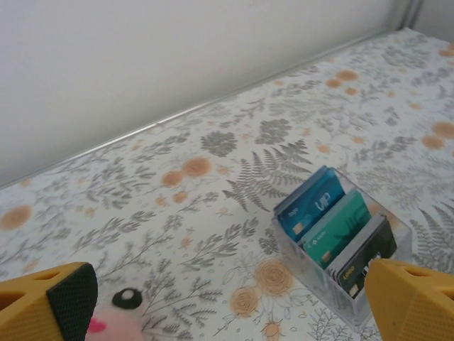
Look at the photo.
To crop away whatever lies beyond the pink plush toy, on the side opposite the teal credit card at (325, 241), which edge of the image would you trim, right or left?
(1) left
(2) right
(1)

To drag the teal credit card at (325, 241) away from the pink plush toy, should I pull it rightward in the picture?
(1) no
(2) yes
(2)

Calling sorted(objects, key=lambda o: o.y) on pixel coordinates with y pointing down, which is first, the teal credit card at (325, 241) or the pink plush toy?
(1) the pink plush toy
(2) the teal credit card
(2)

Suppose the robot wants the card holder at (353, 312) dead centre in its view. Should it rotate the camera left or right?
(1) left
(2) right
(2)

Printing this photo line by line beginning at the top, would the pink plush toy start printing later than the teal credit card at (325, 241)?
(1) no
(2) yes
(2)

